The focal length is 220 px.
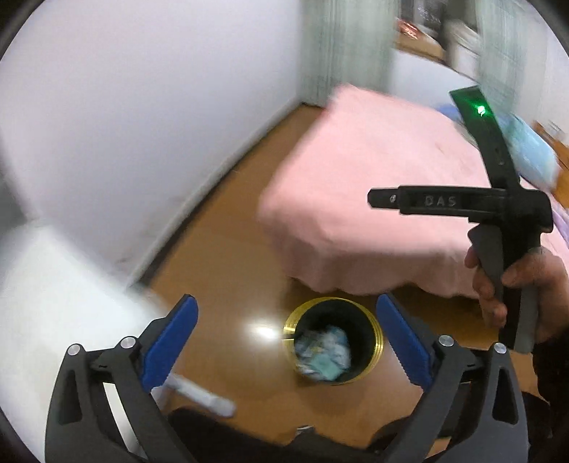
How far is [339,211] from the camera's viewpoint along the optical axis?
0.551 m

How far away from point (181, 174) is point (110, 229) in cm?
42.5

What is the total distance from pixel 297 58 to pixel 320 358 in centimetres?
246.4

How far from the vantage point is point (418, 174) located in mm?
719

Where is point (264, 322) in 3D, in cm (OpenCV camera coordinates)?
(-7.3, 32.6, 75.2)

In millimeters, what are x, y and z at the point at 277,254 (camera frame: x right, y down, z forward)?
(-23, 72, 693)

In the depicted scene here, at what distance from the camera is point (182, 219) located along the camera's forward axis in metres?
0.993

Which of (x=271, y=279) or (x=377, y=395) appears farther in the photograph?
(x=271, y=279)

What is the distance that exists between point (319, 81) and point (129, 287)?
8.408 feet

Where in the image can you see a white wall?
(157, 124)

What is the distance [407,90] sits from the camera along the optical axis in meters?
1.866

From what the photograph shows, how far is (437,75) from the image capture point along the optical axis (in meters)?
1.579

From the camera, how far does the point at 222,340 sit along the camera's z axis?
69.8 cm

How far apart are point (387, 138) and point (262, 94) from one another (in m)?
0.993

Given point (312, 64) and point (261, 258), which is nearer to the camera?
point (261, 258)

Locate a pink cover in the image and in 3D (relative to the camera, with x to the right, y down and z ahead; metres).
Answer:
[347,206], at (0.164, -0.066, 0.563)

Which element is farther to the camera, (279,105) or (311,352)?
(279,105)

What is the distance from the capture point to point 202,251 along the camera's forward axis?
3.165 ft

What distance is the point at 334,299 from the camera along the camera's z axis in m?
0.580
